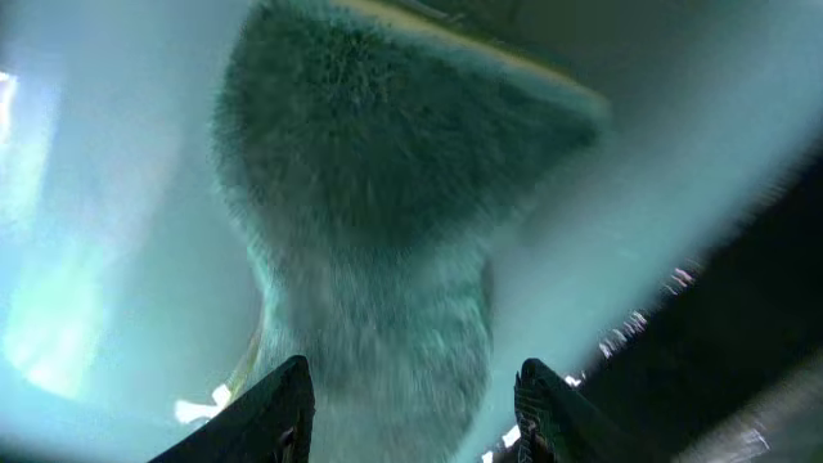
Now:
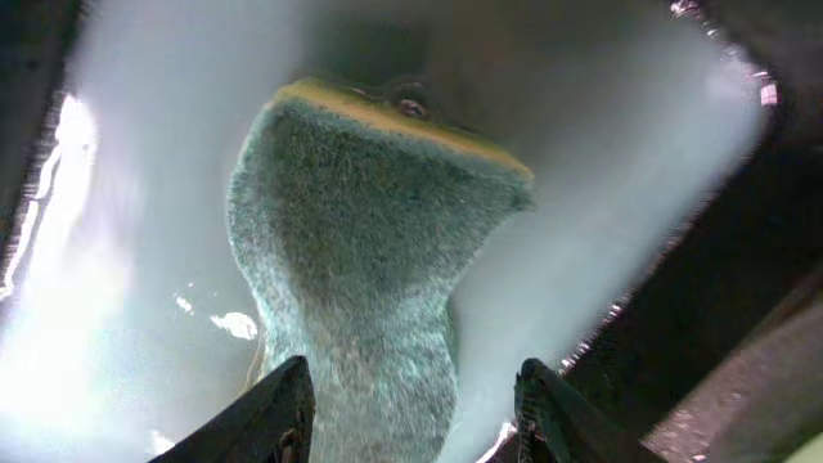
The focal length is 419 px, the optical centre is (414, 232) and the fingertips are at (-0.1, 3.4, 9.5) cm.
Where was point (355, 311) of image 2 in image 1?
[371, 276]
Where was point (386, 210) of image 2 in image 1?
[413, 144]
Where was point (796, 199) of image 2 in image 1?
out of view
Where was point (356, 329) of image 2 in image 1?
[372, 297]
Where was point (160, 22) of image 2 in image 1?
out of view
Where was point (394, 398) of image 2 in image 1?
[417, 375]
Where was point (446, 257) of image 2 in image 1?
[487, 209]
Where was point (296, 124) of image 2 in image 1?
[289, 19]
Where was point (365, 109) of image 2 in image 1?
[384, 5]
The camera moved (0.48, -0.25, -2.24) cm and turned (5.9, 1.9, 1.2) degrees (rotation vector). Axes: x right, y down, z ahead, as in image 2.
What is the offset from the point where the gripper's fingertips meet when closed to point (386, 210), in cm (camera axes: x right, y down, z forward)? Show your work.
Match in image 1: (413, 144)
Lens distortion: small
With the camera's turn undone = (413, 144) rotated by (-5.9, -1.9, -1.2) degrees = (398, 188)
Parallax in y = 188 - 210 = -22 px
Pixels from centre = 188 - 232 = -44 px
Depth = (focal length × move down - pixels from centre × move ahead) / parallax = (419 × (-0.25) - (-44) × (-2.24)) / (-22) = (-104.75 - 98.56) / (-22) = -203.31 / (-22) = 9.2 cm
Right of the camera = (x - centre x) × depth / focal length = (386 - 414) × 9.2 / 419 = -0.6 cm
Down from the camera = (y - centre y) × depth / focal length = (210 - 232) × 9.2 / 419 = -0.5 cm
Offset = (right, down, depth) - fingertips = (-0.6, -0.5, 9.2) - (-0.1, 3.4, 9.5) = (-0.5, -3.9, -0.3) cm
Between the fingers? no
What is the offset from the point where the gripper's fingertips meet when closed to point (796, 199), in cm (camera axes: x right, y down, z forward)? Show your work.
Match in image 1: out of view, so can't triangulate
Depth by eye ≈ 11.0 cm
Right of the camera ≈ 10.2 cm
Down from the camera ≈ -0.9 cm
Offset = (right, down, depth) - fingertips = (10.2, -0.9, 11.0) - (-0.1, 3.4, 9.5) = (10.3, -4.3, 1.5) cm
Between the fingers? no
